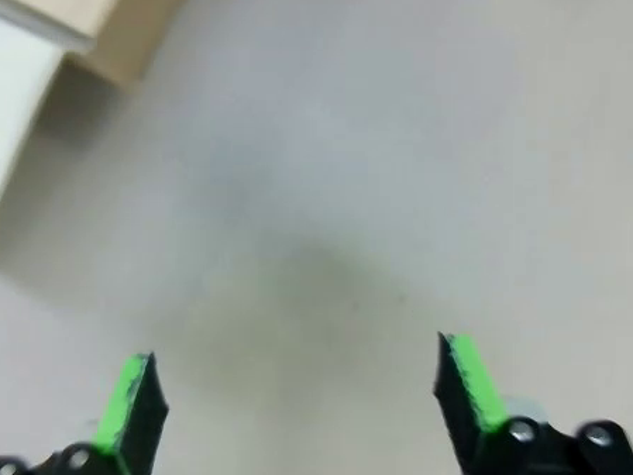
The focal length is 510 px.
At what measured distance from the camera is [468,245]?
293mm

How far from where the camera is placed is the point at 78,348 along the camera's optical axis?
0.876ft

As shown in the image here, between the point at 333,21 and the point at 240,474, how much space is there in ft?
0.893

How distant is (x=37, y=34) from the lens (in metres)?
0.143

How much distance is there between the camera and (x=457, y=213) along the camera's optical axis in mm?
289

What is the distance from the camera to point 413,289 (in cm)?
29.2

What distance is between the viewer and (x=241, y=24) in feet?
0.837

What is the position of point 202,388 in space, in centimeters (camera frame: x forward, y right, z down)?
(28.2, -6.5, 8.7)

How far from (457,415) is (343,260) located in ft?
0.543

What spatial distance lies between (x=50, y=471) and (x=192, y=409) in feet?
0.654

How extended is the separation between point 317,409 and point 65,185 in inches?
7.62

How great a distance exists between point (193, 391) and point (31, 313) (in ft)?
0.345

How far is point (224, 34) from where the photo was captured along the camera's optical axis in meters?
0.255

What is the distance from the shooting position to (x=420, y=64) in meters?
0.273

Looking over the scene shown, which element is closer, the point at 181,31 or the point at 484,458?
the point at 484,458

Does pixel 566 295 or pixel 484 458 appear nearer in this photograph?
pixel 484 458

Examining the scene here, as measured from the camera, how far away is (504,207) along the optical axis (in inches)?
11.53

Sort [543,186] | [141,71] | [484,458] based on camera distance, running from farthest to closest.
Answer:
[543,186]
[141,71]
[484,458]

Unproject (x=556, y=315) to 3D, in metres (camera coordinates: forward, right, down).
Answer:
(0.310, 0.158, 0.050)

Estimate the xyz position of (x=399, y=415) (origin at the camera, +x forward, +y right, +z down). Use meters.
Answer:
(0.303, 0.053, 0.110)

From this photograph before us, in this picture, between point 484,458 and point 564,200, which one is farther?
point 564,200

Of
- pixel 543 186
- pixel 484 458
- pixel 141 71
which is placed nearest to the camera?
pixel 484 458
